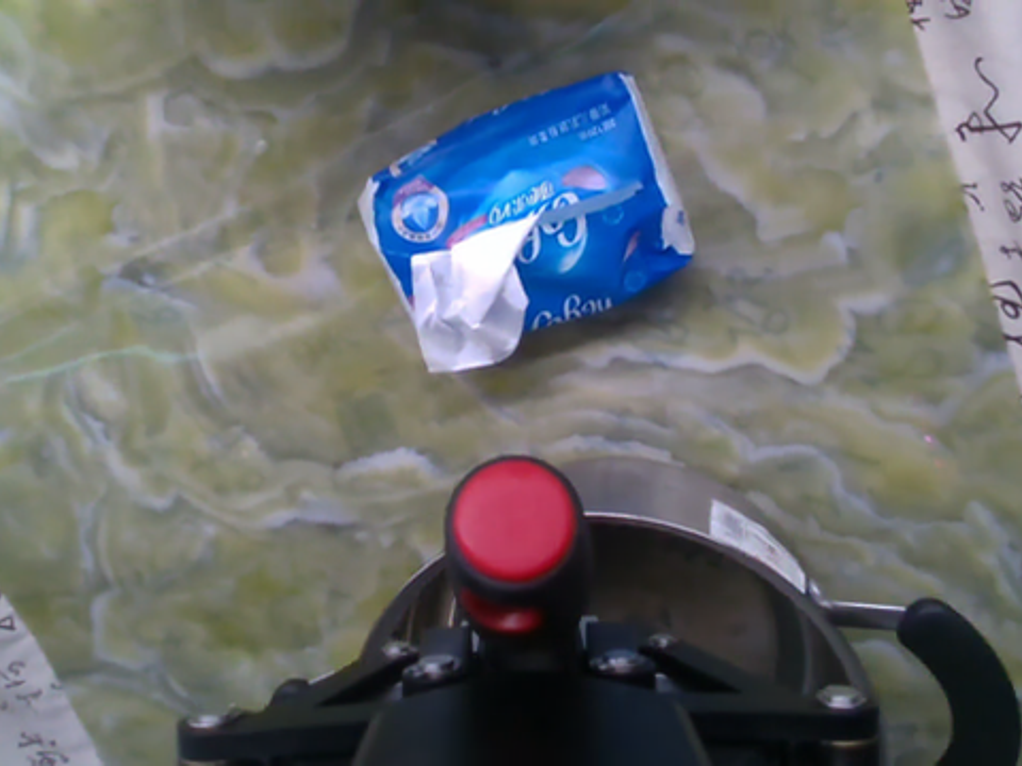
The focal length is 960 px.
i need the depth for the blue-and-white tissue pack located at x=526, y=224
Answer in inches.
Approx. 17.8in.

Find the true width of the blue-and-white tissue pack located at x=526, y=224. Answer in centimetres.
Approx. 14.2cm.

